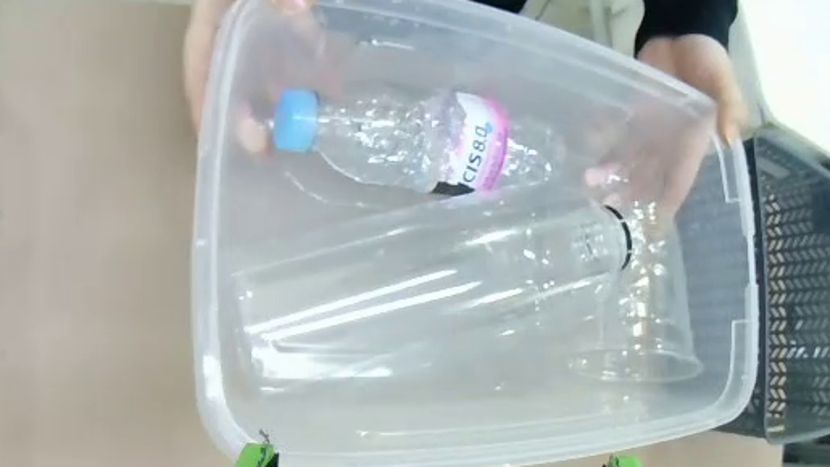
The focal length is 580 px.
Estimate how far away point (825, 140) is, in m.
0.819
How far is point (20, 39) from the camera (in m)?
0.324
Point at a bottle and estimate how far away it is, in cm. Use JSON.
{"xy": [447, 142], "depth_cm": 29.9}
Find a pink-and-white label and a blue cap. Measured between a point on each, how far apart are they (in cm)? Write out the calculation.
Pink-and-white label: pixel (476, 163), depth ≈ 30.4 cm
Blue cap: pixel (297, 111), depth ≈ 27.8 cm
Gap in the image plane ≈ 9.4 cm
Depth gap = 30.4 - 27.8 = 2.6 cm
Straight-line distance = √(gap in the image plane² + depth gap²) = √(9.4² + 2.6²) = 9.8 cm
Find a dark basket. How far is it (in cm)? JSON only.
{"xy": [798, 401], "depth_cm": 60.4}
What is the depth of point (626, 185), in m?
0.362
